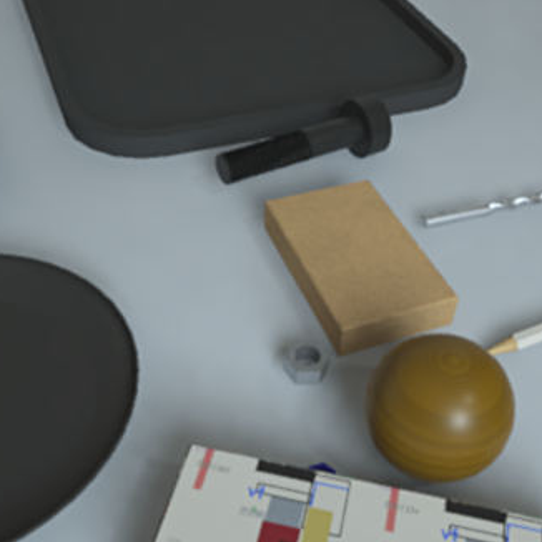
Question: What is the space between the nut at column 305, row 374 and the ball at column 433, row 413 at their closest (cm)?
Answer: 2.5

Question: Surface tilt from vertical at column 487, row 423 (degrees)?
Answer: 38

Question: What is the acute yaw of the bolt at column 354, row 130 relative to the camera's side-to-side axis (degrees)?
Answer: 30

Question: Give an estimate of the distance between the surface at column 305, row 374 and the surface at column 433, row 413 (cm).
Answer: 6.8

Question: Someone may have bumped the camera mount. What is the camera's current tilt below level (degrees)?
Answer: 43

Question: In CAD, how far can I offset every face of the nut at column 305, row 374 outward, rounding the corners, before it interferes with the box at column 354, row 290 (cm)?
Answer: 0.6

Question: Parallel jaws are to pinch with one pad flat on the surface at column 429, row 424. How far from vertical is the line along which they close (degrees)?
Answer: 52

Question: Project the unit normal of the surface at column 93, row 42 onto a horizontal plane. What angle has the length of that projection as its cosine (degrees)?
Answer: 90

